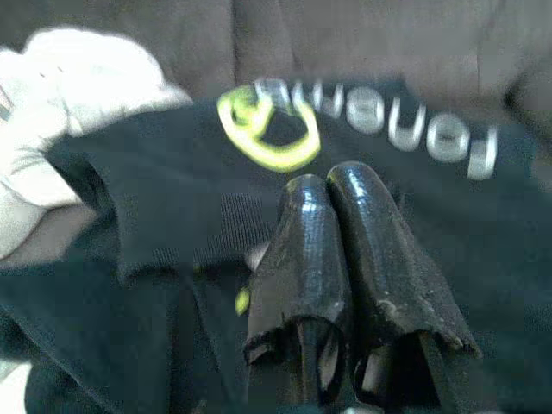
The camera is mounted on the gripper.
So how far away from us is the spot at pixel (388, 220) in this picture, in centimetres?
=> It's 6.8 centimetres away.
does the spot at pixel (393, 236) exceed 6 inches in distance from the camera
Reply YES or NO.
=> NO.
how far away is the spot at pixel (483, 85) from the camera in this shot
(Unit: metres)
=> The depth is 0.833 metres.
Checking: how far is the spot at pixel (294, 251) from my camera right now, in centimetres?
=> It's about 5.9 centimetres away.
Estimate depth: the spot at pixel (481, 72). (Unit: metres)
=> Depth: 0.817 metres.
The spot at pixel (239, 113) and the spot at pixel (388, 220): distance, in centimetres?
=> Close to 10.3 centimetres.
